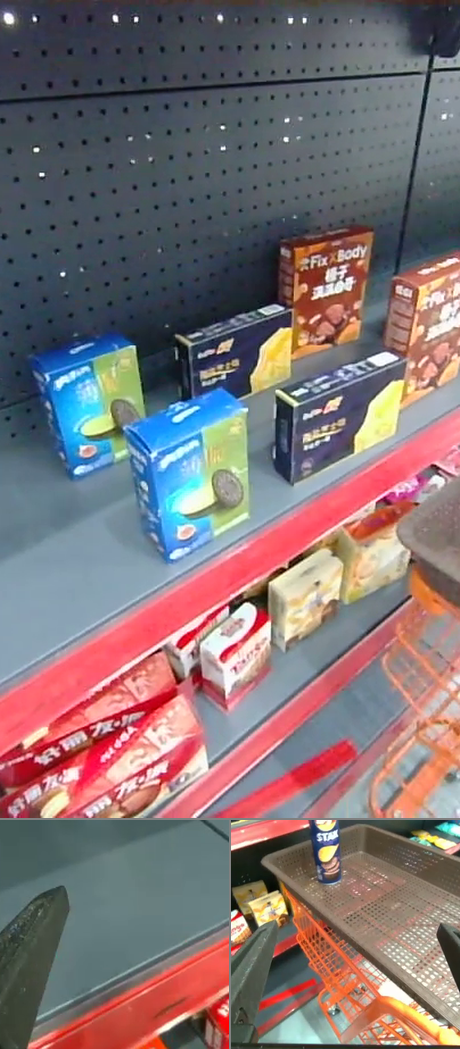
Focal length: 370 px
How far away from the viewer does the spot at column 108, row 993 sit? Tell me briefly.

Approximately 8.6 inches.

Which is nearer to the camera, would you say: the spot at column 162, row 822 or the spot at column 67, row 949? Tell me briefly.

The spot at column 67, row 949, I think.

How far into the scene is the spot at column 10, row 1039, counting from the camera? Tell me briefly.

About 3.6 inches.

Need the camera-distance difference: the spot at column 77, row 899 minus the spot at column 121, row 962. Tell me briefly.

About 1.6 inches further away.

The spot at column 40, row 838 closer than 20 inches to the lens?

Yes.

